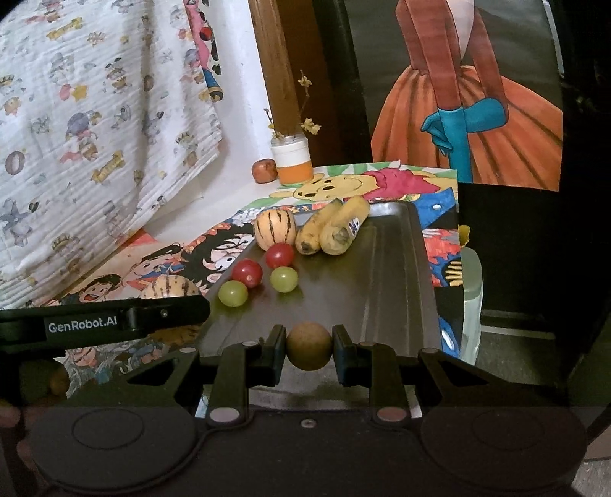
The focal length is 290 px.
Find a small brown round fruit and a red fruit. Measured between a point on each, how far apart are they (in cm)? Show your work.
Small brown round fruit: at (308, 340), depth ≈ 12.9 cm
Red fruit: at (247, 271), depth ≈ 27.1 cm
Gap in the image plane ≈ 6.5 cm
Depth gap = 27.1 − 12.9 = 14.2 cm
Straight-line distance = √(gap in the image plane² + depth gap²) = √(6.5² + 14.2²) = 15.6 cm
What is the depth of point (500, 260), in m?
0.77
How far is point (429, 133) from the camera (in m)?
0.69
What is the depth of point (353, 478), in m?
0.04
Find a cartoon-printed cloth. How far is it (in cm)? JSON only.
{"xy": [109, 121], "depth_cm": 33.8}
